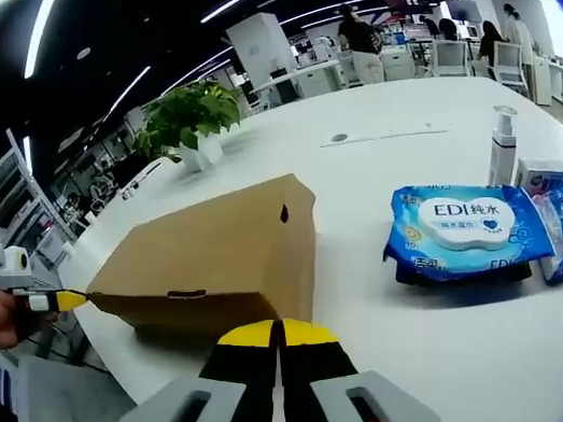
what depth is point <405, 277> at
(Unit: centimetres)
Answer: 17.8 cm
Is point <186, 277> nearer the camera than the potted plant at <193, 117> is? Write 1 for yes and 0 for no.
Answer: 1
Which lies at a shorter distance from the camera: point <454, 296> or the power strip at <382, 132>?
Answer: point <454, 296>
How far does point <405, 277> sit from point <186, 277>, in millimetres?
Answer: 186 mm
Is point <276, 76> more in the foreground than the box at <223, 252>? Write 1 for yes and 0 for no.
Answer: 0
